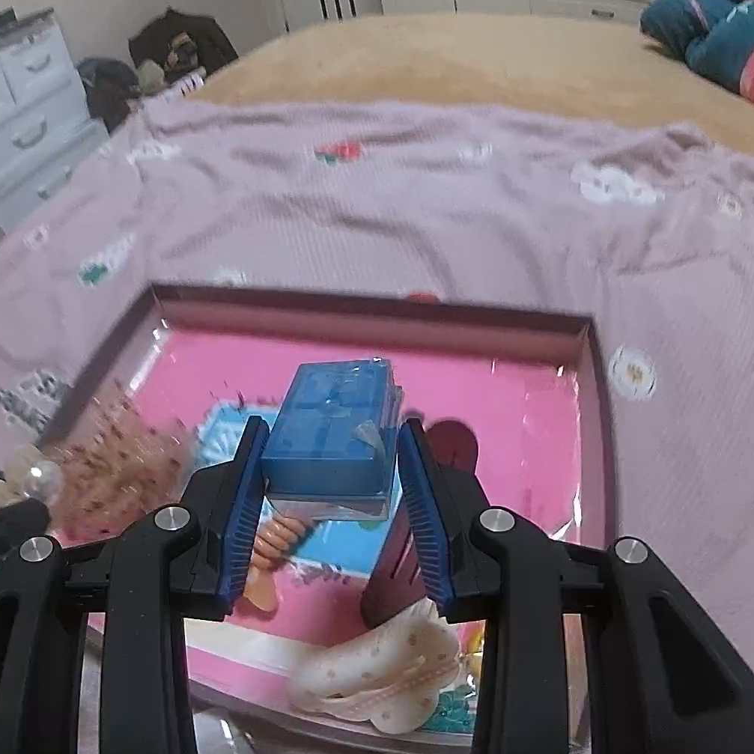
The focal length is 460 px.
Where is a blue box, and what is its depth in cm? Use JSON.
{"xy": [331, 446], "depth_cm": 10.4}
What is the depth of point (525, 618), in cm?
5.0
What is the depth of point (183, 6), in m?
2.03
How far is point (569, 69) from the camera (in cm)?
69.6
